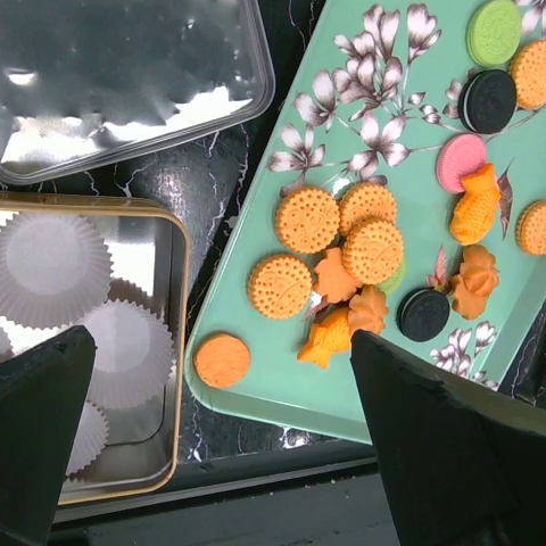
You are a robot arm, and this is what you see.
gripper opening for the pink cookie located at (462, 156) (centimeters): 5
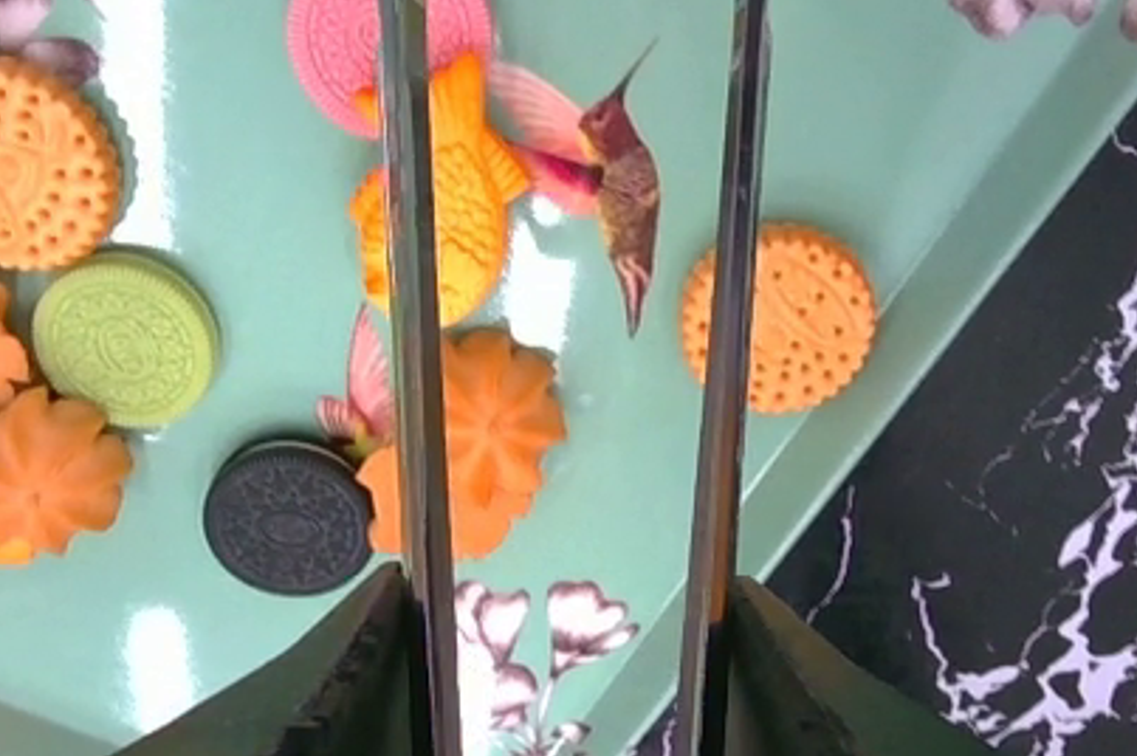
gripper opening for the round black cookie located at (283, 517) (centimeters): 4
